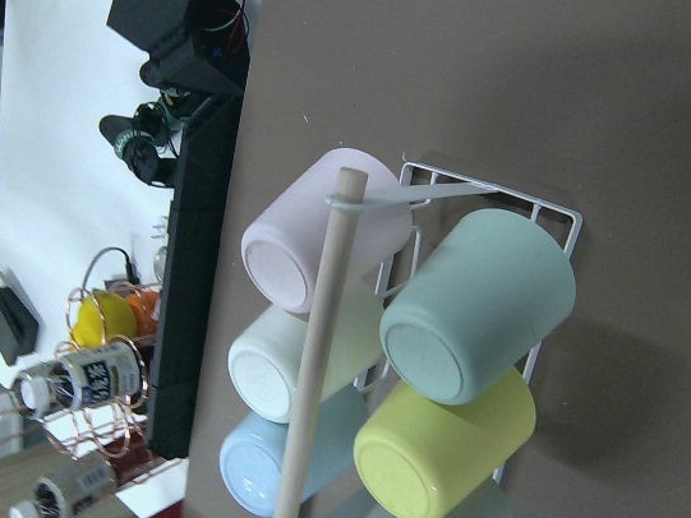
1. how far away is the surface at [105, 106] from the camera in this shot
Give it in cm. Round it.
Somewhere near 84 cm.
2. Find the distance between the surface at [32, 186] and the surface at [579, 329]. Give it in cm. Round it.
They're about 92 cm apart.
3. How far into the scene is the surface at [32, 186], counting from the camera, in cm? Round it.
The camera is 99 cm from the surface at [32, 186].
